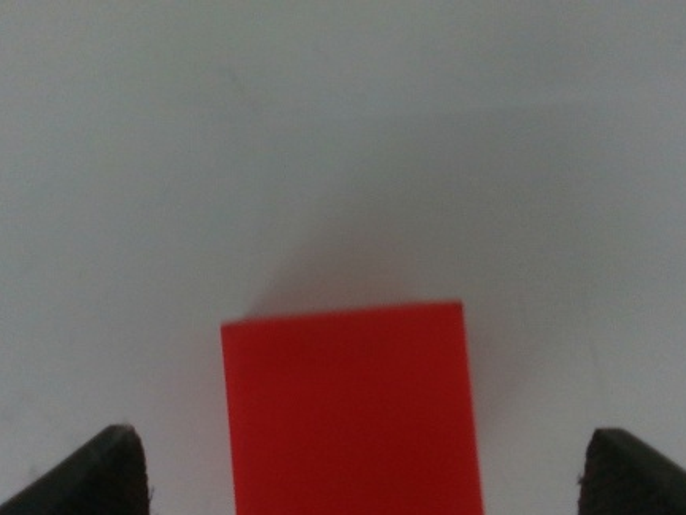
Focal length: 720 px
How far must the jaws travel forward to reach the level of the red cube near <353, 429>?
Roughly 1.9 cm ahead of the tips.

